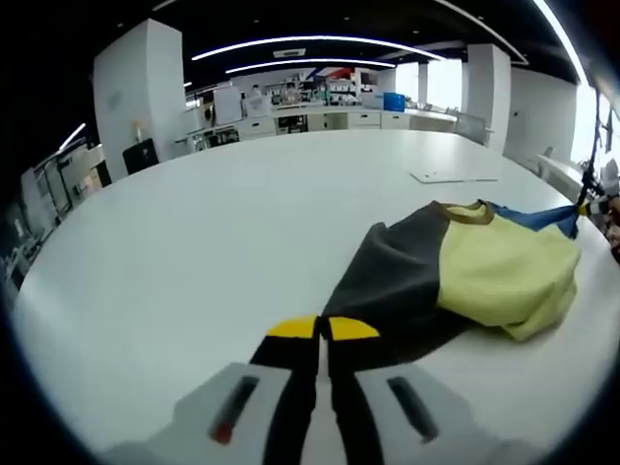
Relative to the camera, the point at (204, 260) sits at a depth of 23.7cm.
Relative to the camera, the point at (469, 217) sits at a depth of 25.2cm.
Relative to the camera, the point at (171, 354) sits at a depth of 13.6cm.
